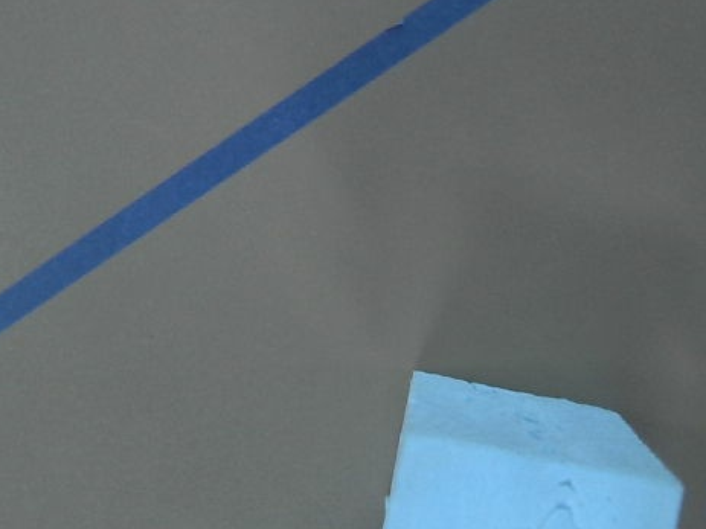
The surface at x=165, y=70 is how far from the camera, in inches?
8.2in.
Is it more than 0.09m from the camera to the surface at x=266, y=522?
Yep.
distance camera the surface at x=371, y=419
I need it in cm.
20.5cm.
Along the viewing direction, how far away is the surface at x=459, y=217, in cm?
19.9cm.
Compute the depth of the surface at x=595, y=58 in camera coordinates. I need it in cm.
19.3cm.
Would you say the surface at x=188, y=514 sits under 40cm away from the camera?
Yep.
